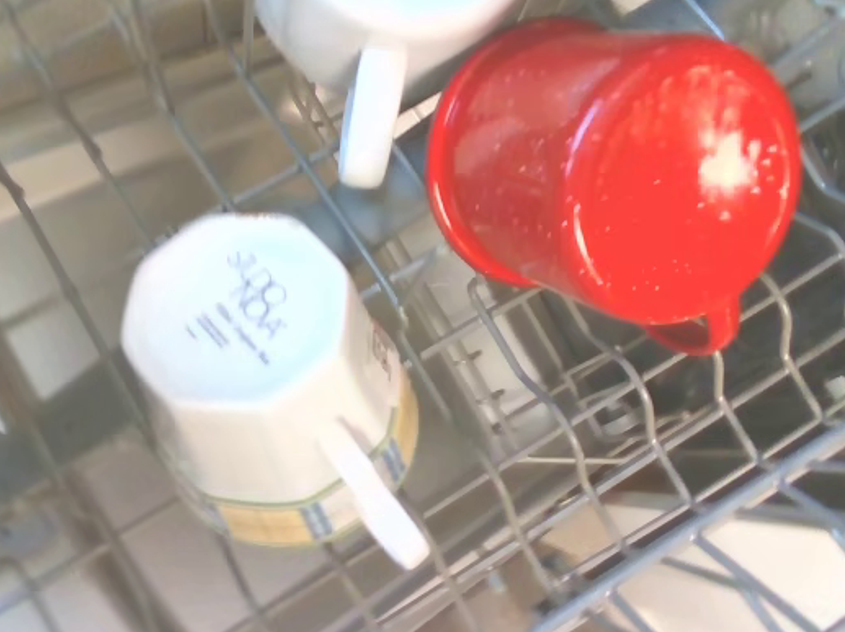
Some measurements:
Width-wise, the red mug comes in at 74mm.
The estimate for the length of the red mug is 115mm.
